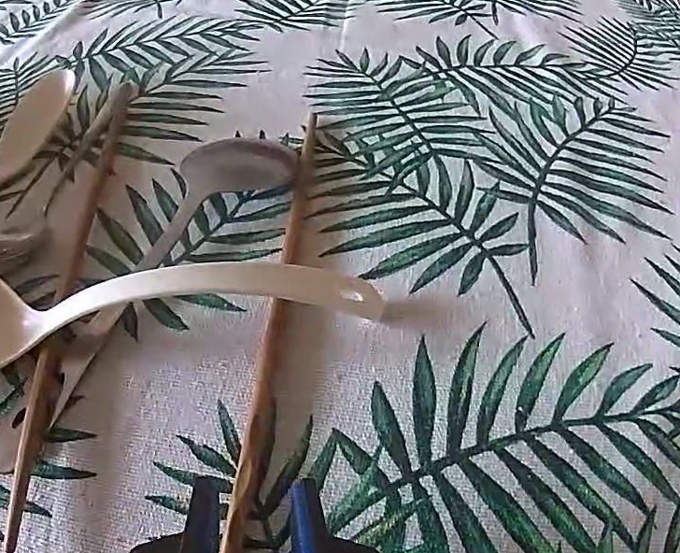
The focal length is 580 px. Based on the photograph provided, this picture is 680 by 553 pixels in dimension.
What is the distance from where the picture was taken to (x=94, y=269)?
190 mm

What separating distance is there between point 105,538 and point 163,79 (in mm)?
226

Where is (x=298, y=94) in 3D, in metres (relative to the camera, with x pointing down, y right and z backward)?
(-0.086, -0.017, -0.262)

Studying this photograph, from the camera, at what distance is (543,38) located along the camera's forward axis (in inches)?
12.47

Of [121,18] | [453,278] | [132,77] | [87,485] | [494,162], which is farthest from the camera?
[121,18]

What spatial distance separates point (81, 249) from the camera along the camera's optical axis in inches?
7.73

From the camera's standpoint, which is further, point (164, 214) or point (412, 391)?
point (164, 214)

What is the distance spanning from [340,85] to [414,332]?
0.469ft

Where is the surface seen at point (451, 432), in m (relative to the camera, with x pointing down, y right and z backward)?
(0.042, 0.032, -0.153)

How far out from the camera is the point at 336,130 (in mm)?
243

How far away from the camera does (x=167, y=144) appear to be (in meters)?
0.238

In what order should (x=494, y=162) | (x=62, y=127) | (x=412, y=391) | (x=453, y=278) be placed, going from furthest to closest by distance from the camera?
(x=62, y=127), (x=494, y=162), (x=453, y=278), (x=412, y=391)

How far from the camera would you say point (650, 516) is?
136mm

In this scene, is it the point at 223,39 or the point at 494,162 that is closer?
the point at 494,162

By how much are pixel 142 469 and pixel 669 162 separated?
261 millimetres

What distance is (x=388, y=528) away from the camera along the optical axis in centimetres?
13.5

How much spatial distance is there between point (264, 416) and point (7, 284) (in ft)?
0.367

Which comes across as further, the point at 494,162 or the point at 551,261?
the point at 494,162

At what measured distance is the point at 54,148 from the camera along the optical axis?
0.240 metres

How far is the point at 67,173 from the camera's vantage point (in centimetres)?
22.7

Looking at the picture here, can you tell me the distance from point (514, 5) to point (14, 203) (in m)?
0.328

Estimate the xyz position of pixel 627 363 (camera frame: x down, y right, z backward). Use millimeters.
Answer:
(25, 94, -169)

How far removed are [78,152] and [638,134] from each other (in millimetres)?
267
